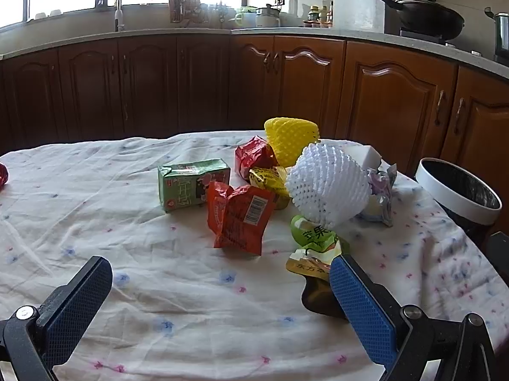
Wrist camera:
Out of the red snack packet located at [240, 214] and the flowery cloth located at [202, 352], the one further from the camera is the red snack packet.
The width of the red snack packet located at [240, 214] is 0.064 meters.
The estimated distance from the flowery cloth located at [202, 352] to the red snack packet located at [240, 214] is 0.136 meters.
